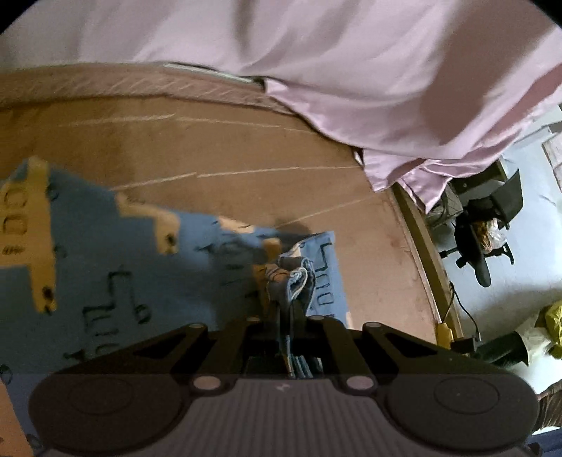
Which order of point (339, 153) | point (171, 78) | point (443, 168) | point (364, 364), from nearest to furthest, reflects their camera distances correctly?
point (364, 364), point (171, 78), point (339, 153), point (443, 168)

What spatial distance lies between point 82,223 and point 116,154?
0.062 m

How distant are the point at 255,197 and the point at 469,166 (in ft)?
2.156

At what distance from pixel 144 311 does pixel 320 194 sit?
24.9 centimetres

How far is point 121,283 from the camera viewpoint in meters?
0.129

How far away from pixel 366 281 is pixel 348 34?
0.322 m

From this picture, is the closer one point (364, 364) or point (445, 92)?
point (364, 364)

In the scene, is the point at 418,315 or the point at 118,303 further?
the point at 418,315

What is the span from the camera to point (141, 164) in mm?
166

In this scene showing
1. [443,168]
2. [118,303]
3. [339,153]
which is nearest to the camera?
[118,303]

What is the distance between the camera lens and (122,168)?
0.502 ft

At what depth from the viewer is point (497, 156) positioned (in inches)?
21.29

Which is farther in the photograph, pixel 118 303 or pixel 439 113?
pixel 439 113

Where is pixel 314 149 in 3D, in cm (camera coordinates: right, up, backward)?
(3.9, 13.0, -36.3)

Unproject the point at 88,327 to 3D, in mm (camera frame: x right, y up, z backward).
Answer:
(-106, -48, -104)

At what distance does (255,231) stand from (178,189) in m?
0.074

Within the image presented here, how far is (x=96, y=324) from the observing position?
10.8 centimetres

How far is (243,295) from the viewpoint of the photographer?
0.189m

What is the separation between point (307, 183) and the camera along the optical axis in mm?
312

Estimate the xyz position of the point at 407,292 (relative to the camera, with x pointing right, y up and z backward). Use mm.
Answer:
(220, -98, -438)

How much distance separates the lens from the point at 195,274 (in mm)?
168

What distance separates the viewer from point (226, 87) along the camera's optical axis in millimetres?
267

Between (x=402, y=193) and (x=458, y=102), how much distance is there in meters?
0.315
